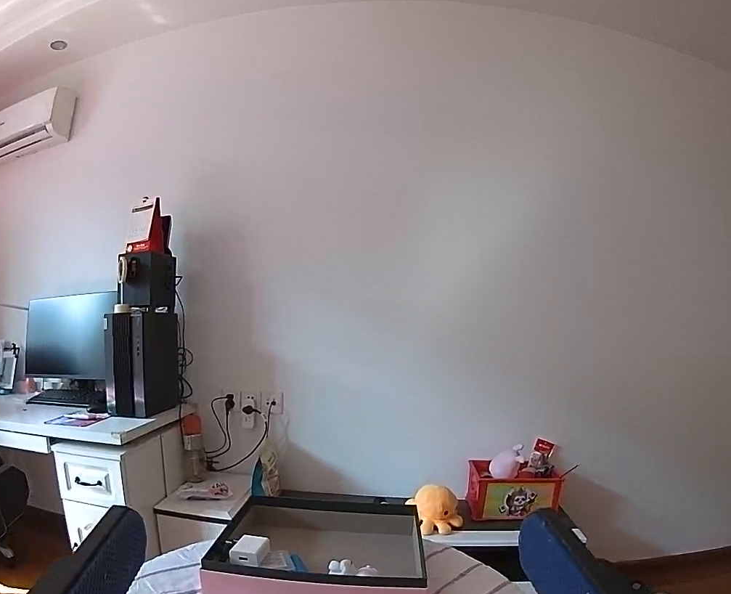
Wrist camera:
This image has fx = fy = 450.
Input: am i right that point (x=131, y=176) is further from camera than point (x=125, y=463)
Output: yes
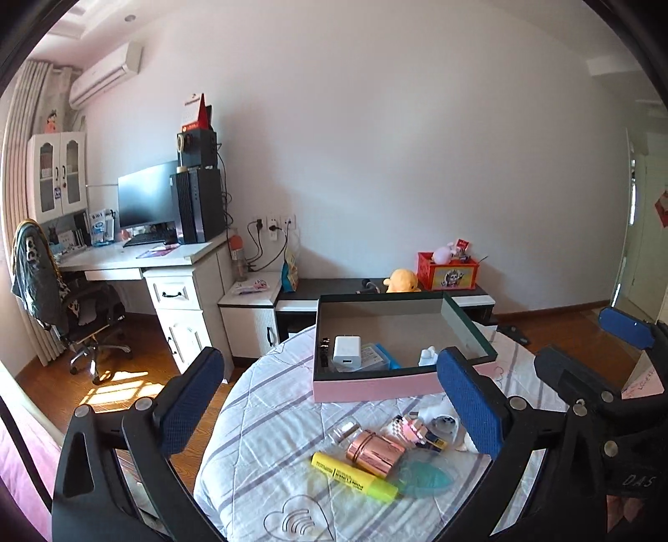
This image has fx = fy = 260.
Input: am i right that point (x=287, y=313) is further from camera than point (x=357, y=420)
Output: yes
